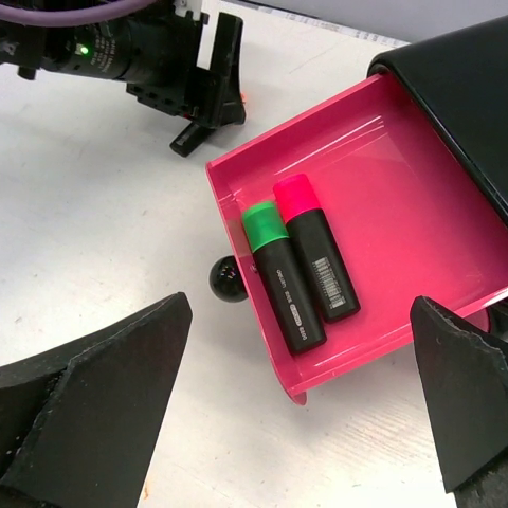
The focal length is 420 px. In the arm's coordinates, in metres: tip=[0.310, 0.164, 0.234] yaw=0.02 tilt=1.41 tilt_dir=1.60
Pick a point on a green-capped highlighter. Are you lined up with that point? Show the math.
Green-capped highlighter: pixel (275, 259)
Going straight down, the gripper lands at: (312, 375)
Error right in the picture ≈ -0.025 m
Error up in the picture ≈ 0.075 m
Picture right, in the arm's axes = (cos(yaw), sin(yaw)) = (cos(0.02), sin(0.02)) = (1.000, 0.020)
Picture up, in the arm's axes = (-sin(yaw), cos(yaw)) = (-0.020, 1.000)
Move = error right × picture right + error up × picture up = -0.025 × (1.000, 0.020) + 0.075 × (-0.020, 1.000) = (-0.027, 0.074) m
Goal = tip + move = (0.310, 0.164) + (-0.027, 0.074) = (0.283, 0.238) m
Distance to move = √((-0.027)² + 0.074²) = 0.079 m
Lined up (within 0.02 m)? 0.079 ≥ 0.02, so no
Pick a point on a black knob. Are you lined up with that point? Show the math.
Black knob: pixel (225, 280)
Going straight down, the gripper lands at: (312, 375)
Error right in the picture ≈ -0.055 m
Error up in the picture ≈ 0.057 m
Picture right, in the arm's axes = (cos(yaw), sin(yaw)) = (cos(0.02), sin(0.02)) = (1.000, 0.020)
Picture up, in the arm's axes = (-sin(yaw), cos(yaw)) = (-0.020, 1.000)
Move = error right × picture right + error up × picture up = -0.055 × (1.000, 0.020) + 0.057 × (-0.020, 1.000) = (-0.056, 0.056) m
Goal = tip + move = (0.310, 0.164) + (-0.056, 0.056) = (0.254, 0.220) m
Distance to move = √((-0.056)² + 0.056²) = 0.079 m
Lined up (within 0.02 m)? 0.079 ≥ 0.02, so no
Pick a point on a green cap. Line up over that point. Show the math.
Green cap: pixel (264, 224)
Going straight down, the gripper lands at: (312, 375)
Error right in the picture ≈ -0.034 m
Error up in the picture ≈ 0.100 m
Picture right, in the arm's axes = (cos(yaw), sin(yaw)) = (cos(0.02), sin(0.02)) = (1.000, 0.020)
Picture up, in the arm's axes = (-sin(yaw), cos(yaw)) = (-0.020, 1.000)
Move = error right × picture right + error up × picture up = -0.034 × (1.000, 0.020) + 0.100 × (-0.020, 1.000) = (-0.036, 0.099) m
Goal = tip + move = (0.310, 0.164) + (-0.036, 0.099) = (0.274, 0.263) m
Distance to move = √((-0.036)² + 0.099²) = 0.105 m
Lined up to begin with (within 0.02 m)? 0.105 ≥ 0.02, so no
